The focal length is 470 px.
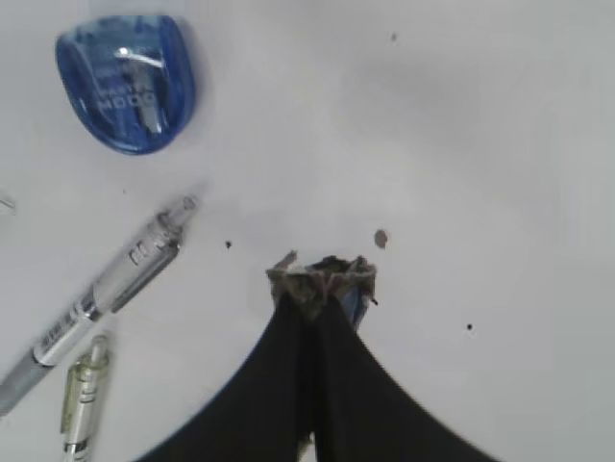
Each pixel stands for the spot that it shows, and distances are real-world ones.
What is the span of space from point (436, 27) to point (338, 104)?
0.04 m

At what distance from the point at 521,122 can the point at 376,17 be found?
63 millimetres

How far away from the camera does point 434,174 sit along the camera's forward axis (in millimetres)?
175

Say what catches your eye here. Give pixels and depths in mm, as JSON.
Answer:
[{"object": "blue pencil sharpener", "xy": [131, 83], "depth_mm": 141}]

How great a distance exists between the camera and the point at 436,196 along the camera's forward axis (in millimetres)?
179

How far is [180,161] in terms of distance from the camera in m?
0.17

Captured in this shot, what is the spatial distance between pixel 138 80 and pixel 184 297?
3.63 inches

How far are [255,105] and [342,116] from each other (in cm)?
3.1

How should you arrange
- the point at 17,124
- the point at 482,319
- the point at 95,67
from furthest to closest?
the point at 482,319 → the point at 17,124 → the point at 95,67

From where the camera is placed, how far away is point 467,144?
0.17m

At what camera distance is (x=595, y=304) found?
7.88 inches

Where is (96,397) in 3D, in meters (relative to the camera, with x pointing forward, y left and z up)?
(0.209, 0.093, -0.081)

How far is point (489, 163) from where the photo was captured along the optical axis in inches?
6.84

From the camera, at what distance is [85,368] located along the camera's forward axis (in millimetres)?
200

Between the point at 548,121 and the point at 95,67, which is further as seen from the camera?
the point at 548,121

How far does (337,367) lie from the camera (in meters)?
0.09

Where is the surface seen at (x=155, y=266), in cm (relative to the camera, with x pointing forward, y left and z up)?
(18.1, 5.9, -2.0)

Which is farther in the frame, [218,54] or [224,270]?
[224,270]
